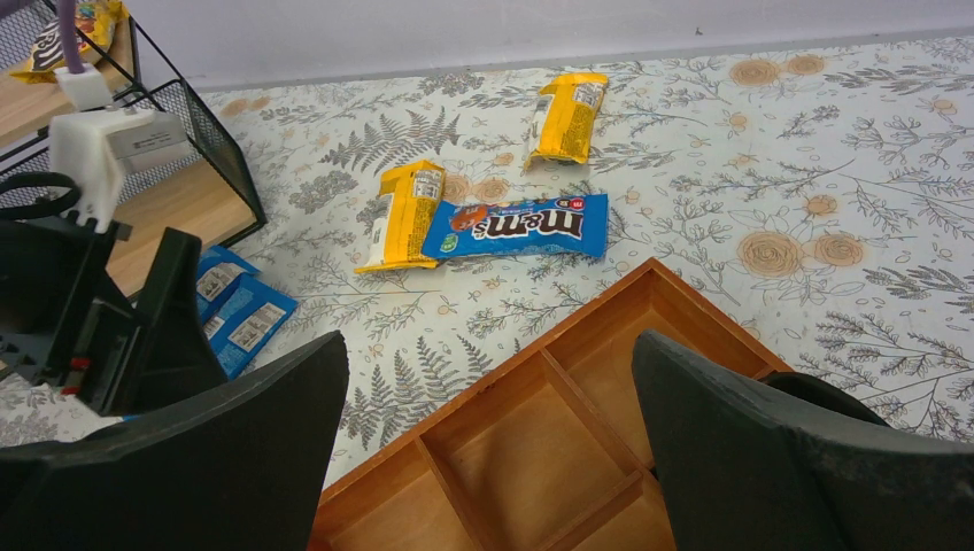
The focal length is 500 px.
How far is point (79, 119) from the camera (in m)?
0.254
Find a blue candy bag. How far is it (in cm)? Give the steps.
Pixel: (542, 226)
Opposite edges: (430, 228), (605, 225)
Size in the image = √((605 - 430)² + (228 - 225)²) = 175 px
Physical size ≈ 13.7 cm
Depth = focal length · physical size / size in the image = 500 · 13.7 / 175 = 39.1 cm
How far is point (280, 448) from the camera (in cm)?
10.2
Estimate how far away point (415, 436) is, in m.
0.270
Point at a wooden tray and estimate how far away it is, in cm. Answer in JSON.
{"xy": [516, 473], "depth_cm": 28.8}
